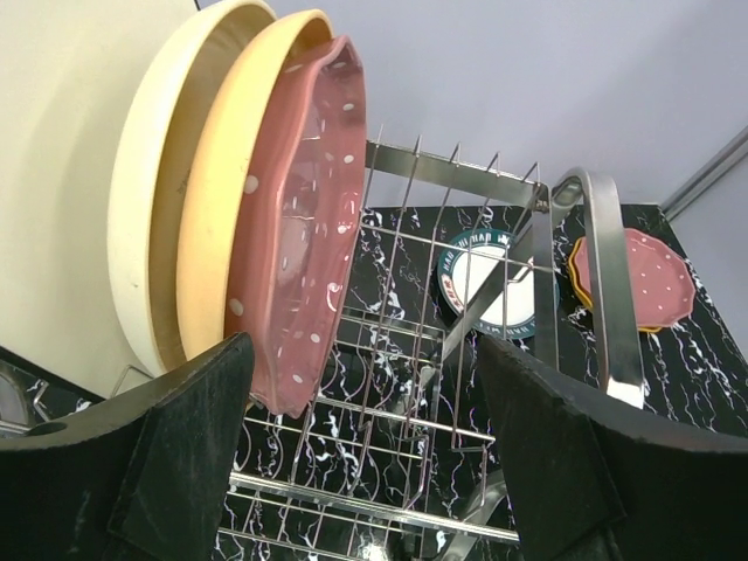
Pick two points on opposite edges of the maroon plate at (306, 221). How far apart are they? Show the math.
Real size ≈ 15.9 cm
Opposite edges: (263, 405), (332, 40)
Size in the image = √((332 − 263)² + (405 − 40)²) = 371 px
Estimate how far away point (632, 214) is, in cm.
87.8
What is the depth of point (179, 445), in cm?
8.7
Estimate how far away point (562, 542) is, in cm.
8.6
